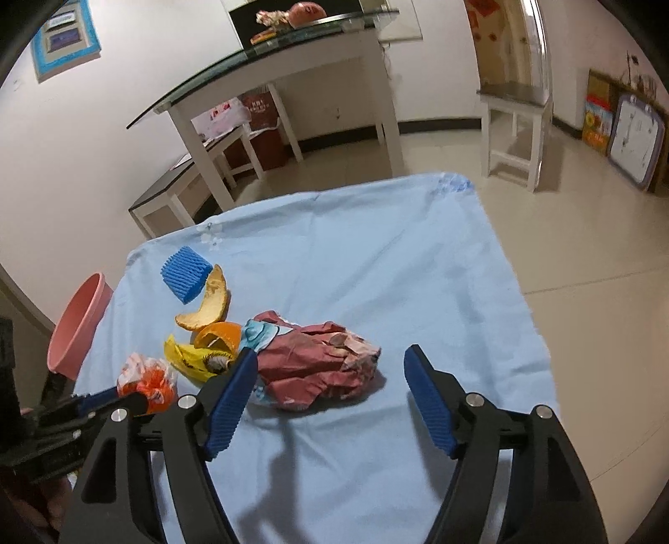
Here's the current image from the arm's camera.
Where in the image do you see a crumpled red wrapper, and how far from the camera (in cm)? x=322, y=368, 12.9 cm
